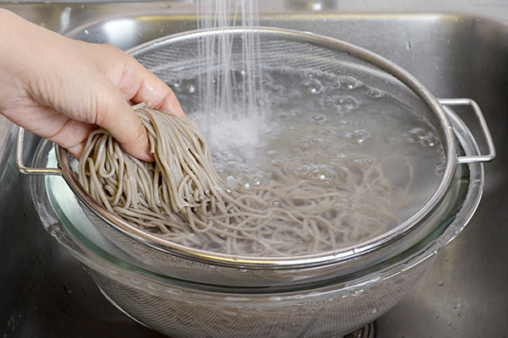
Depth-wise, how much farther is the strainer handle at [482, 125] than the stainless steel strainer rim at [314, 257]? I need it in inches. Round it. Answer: 4 inches
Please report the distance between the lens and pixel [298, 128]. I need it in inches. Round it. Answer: 26 inches
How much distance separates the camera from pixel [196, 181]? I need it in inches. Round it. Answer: 22 inches
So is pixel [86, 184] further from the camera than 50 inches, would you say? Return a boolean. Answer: False
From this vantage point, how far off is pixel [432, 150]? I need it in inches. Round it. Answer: 24 inches
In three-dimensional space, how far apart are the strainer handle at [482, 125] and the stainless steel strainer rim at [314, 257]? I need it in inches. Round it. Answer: 7 inches
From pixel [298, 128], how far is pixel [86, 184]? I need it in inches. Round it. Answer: 7 inches
